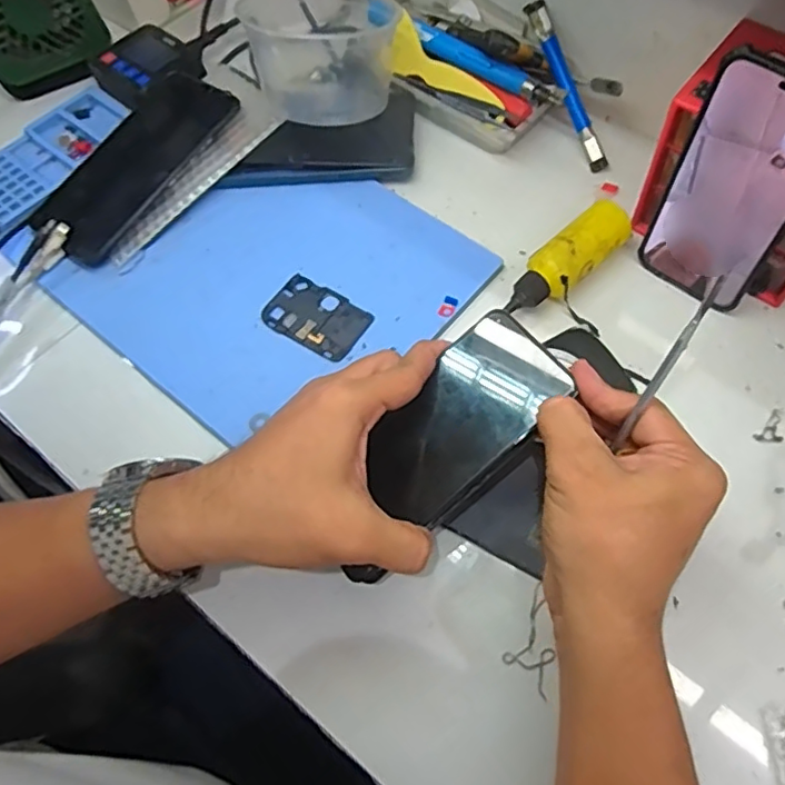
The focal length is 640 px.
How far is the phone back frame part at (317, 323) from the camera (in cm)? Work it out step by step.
Opposite edges: (273, 296), (358, 341)
Physical size across the line of sight ≈ 6.6 cm
Size in pixels = √((358 − 273)² + (341 − 296)²) = 96 px
Distance = focal length × physical size / size in pixels = 640 × 6.6 / 96 = 44.0 cm
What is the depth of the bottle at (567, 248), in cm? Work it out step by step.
Opposite edges: (506, 311), (622, 208)
Physical size across the line of sight ≈ 11.2 cm
Size in pixels = √((622 − 506)² + (311 − 208)²) = 155 px
Distance = focal length × physical size / size in pixels = 640 × 11.2 / 155 = 46.2 cm
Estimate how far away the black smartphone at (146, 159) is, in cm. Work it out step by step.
Opposite edges: (214, 86), (66, 256)
Physical size across the line of sight ≈ 17.2 cm
Size in pixels = √((214 − 66)² + (256 − 86)²) = 225 px
Distance = focal length × physical size / size in pixels = 640 × 17.2 / 225 = 48.9 cm
